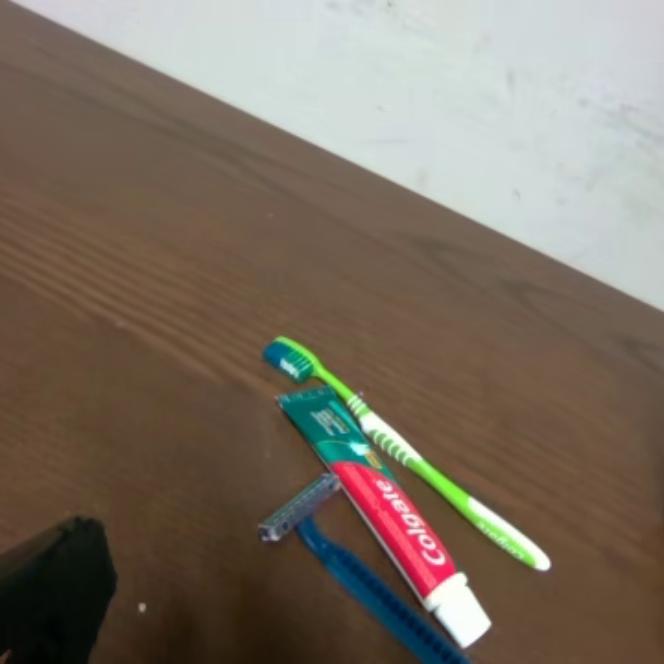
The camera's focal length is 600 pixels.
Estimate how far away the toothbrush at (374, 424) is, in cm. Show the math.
Real size ~ 18.4 cm
Edges: (272, 343), (550, 565)
Size in pixels = sqrt((550 - 272)**2 + (565 - 343)**2) = 356 px
Depth = focal length * real size / size in pixels = 600 * 18.4 / 356 = 31.0 cm
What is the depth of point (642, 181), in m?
0.543
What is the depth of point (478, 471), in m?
0.333
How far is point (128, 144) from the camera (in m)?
0.462
